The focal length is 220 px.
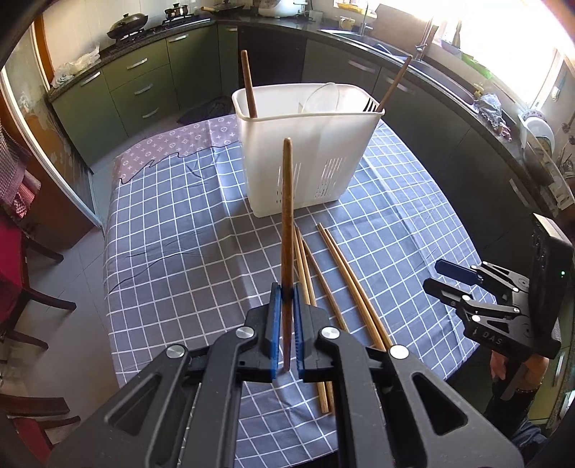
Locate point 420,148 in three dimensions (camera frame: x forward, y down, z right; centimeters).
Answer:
(72.2, -35.0, 54.5)

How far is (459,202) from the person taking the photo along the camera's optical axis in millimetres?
698

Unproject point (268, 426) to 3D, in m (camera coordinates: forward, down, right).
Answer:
(0.177, 0.211, -0.019)

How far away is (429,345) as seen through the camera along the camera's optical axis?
0.747 ft

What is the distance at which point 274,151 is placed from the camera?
0.19 m

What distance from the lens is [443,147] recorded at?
0.63 meters

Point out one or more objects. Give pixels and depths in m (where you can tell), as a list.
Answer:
- white utensil holder (302, 151): 0.204 m
- dark chopstick (286, 216)
- tabletop (173, 223): 0.284 m

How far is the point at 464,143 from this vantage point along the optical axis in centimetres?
54.6

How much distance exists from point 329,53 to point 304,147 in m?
0.91

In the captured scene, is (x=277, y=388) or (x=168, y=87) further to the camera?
(x=168, y=87)

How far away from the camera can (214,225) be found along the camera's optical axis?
287mm

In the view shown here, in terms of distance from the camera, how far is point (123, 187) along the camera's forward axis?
0.31 metres

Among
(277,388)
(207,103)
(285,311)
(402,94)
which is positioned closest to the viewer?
(285,311)

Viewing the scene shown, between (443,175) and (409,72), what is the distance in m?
0.43

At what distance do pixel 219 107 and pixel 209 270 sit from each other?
1.77 metres

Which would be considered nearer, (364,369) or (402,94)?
(364,369)

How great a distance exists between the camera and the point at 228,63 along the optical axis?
125.4 cm

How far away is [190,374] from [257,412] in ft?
0.62
